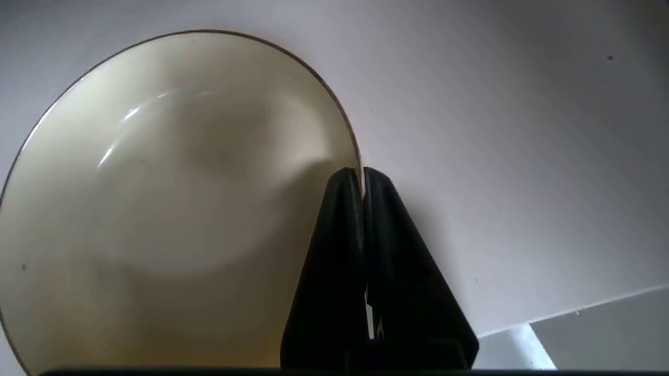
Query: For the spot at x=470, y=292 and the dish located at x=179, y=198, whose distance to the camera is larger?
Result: the dish located at x=179, y=198
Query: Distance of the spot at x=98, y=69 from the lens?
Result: 14.7 centimeters
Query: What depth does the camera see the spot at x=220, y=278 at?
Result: 15.1 centimeters
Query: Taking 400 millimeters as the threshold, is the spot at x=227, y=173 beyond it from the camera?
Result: no
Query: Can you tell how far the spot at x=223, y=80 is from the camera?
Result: 15.4 centimeters
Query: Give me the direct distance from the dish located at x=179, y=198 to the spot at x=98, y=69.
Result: 6.4 centimeters
